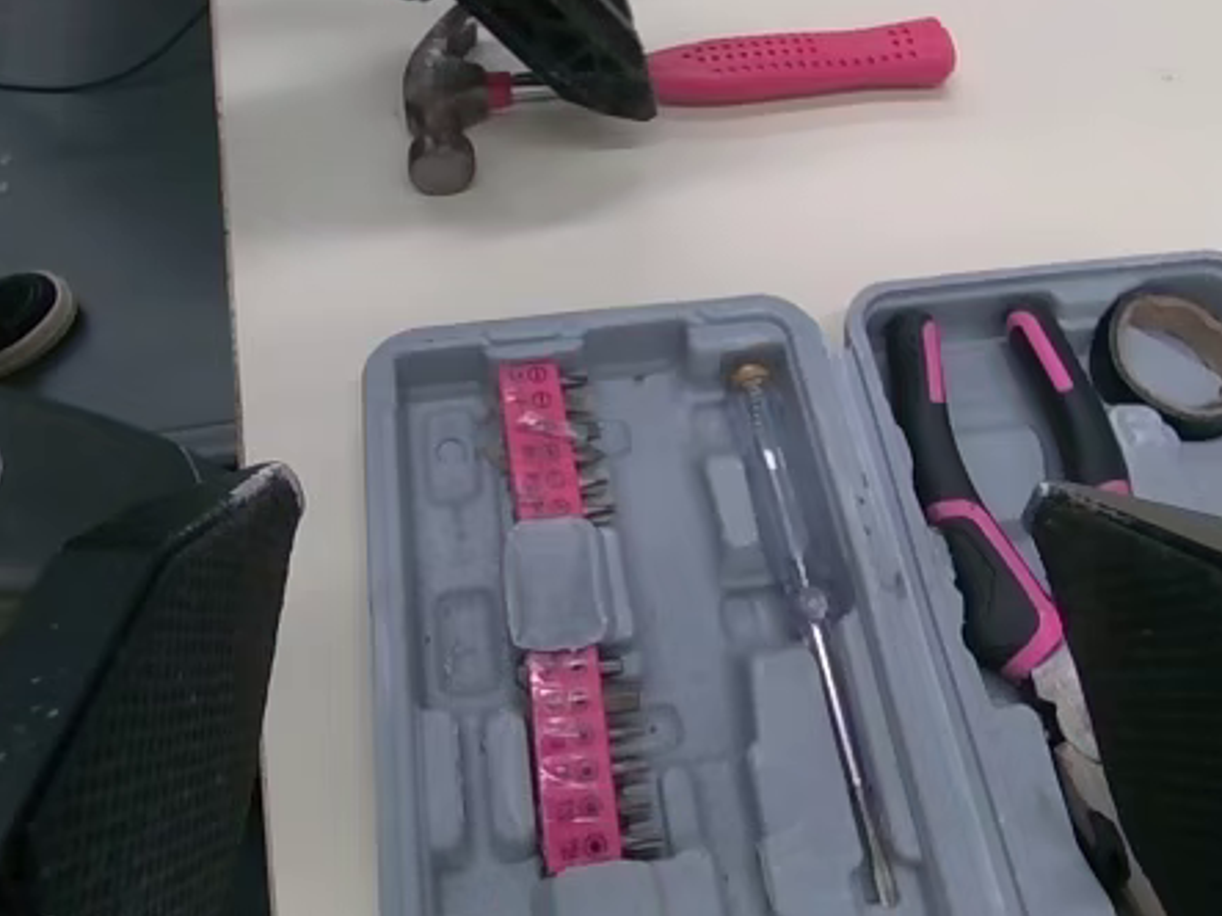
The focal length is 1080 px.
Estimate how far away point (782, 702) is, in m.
0.242
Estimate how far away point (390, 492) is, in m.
0.270
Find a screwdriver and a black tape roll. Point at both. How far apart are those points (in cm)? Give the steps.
Screwdriver: at (768, 473), depth ≈ 27.5 cm
Black tape roll: at (1154, 313), depth ≈ 29.9 cm
Difference in the image plane ≈ 12.0 cm
Depth difference = 29.9 − 27.5 = 2.4 cm
Straight-line distance = √(difference in the image plane² + depth difference²) = √(12.0² + 2.4²) = 12.2 cm
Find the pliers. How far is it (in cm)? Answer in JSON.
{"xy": [1013, 630], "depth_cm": 25.0}
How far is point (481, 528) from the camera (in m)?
0.272
